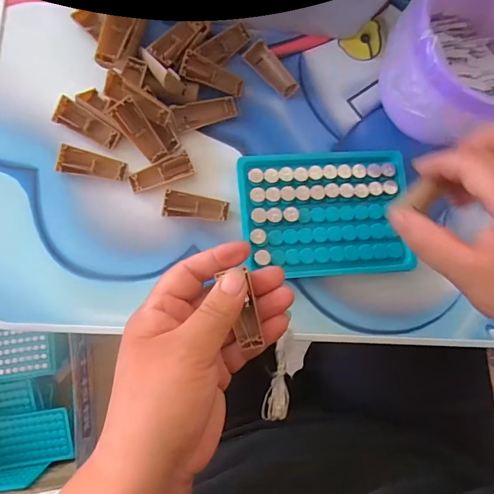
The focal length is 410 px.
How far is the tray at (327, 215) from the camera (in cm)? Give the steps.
Opposite edges: (238, 189), (405, 189)
Physical size ≈ 12.8 cm
Size in pixels = 405 - 238 = 167 px
Depth = focal length · physical size / size in pixels = 410 · 12.8 / 167 = 31.4 cm
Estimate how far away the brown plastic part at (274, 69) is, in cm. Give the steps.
Opposite edges: (249, 46), (294, 94)
Physical size ≈ 5.3 cm
Size in pixels = √((294 - 249)² + (94 - 46)²) = 66 px
Depth = focal length · physical size / size in pixels = 410 · 5.3 / 66 = 32.9 cm
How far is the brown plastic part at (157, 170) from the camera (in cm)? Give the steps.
Opposite edges: (130, 186), (190, 161)
Physical size ≈ 4.9 cm
Size in pixels = √((190 - 130)² + (186 - 161)²) = 65 px
Depth = focal length · physical size / size in pixels = 410 · 4.9 / 65 = 30.9 cm
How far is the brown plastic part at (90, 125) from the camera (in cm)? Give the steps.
Opposite edges: (56, 107), (120, 139)
Physical size ≈ 5.4 cm
Size in pixels = √((120 - 56)² + (139 - 107)²) = 72 px
Depth = focal length · physical size / size in pixels = 410 · 5.4 / 72 = 30.8 cm
